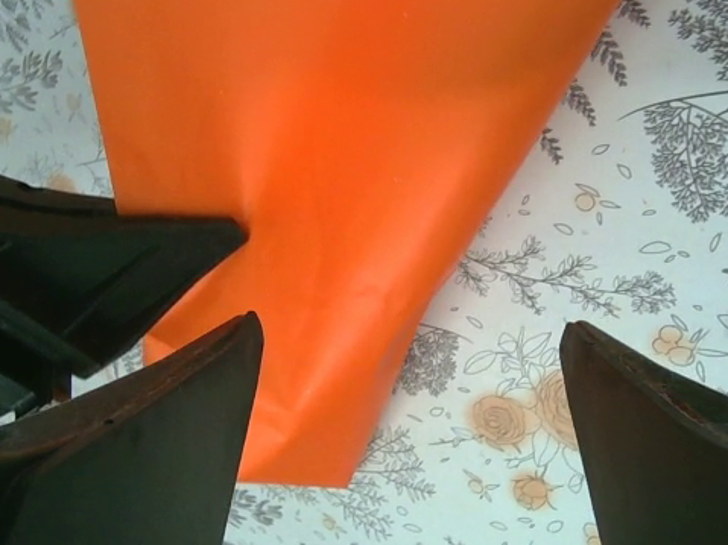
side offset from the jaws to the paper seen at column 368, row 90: Left by 0.016 m.
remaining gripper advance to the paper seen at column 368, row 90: 0.102 m.
